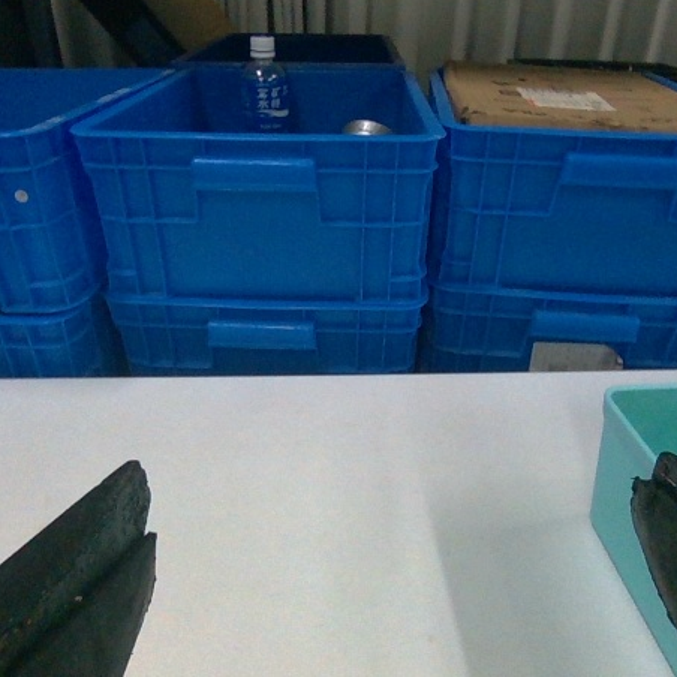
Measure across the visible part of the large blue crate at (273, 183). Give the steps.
Actual size ≈ 29.0 cm
Edge pixels: (92, 181), (429, 185)
Size in pixels = sqrt((429 - 92)^2 + (185 - 181)^2) = 337 px
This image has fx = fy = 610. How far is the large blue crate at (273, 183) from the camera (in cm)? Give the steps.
Distance from the camera = focal length * actual size / size in pixels = 610 * 29.0 / 337 = 52.5 cm
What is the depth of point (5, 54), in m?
1.02
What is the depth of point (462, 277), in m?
0.61
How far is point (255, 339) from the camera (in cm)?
58.4
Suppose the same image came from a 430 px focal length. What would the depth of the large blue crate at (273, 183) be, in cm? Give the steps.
Distance from the camera = focal length * actual size / size in pixels = 430 * 29.0 / 337 = 37.0 cm
